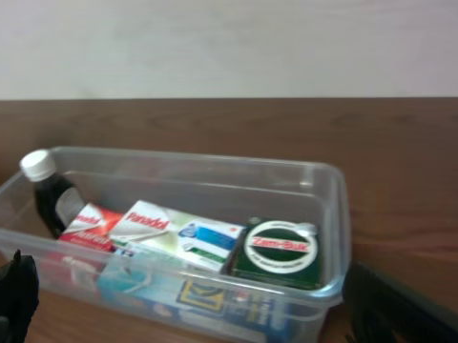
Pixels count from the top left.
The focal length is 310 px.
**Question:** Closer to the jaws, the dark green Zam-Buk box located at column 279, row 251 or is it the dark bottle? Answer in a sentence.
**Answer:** It's the dark green Zam-Buk box.

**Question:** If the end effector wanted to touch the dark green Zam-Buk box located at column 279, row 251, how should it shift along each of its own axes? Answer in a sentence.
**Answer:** It's 7.2 cm to the right, 9.4 cm down and 13.1 cm forward.

